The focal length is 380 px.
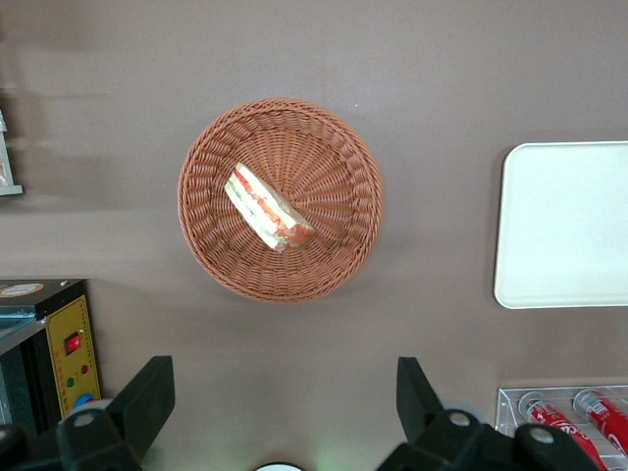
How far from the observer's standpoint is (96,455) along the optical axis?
0.09m

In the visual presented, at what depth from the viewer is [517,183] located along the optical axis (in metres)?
0.59

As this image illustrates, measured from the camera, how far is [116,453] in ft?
0.28

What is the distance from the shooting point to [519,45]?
546 mm

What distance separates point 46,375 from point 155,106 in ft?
1.35

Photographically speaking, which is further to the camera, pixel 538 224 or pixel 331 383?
pixel 331 383

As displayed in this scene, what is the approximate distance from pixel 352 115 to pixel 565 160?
334mm

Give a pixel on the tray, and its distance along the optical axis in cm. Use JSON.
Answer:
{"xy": [568, 226], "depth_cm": 60.1}

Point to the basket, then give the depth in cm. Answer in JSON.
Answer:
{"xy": [211, 260], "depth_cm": 57.2}

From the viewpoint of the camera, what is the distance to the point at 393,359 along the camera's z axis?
65.3 cm

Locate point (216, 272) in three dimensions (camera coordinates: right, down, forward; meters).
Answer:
(-0.150, 0.047, 0.569)

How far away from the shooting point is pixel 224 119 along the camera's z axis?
51.4 cm

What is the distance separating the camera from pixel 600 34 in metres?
0.54

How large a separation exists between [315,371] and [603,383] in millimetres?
506

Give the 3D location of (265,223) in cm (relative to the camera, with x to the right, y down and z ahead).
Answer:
(-6.6, -2.2, 49.0)

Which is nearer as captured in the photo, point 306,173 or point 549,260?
point 306,173

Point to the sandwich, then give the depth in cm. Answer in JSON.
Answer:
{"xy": [268, 208], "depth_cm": 49.5}

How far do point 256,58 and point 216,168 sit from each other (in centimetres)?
16.9

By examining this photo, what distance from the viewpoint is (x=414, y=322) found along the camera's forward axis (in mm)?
638

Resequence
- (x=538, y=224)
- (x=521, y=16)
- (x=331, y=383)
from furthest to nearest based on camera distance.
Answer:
(x=331, y=383) → (x=538, y=224) → (x=521, y=16)
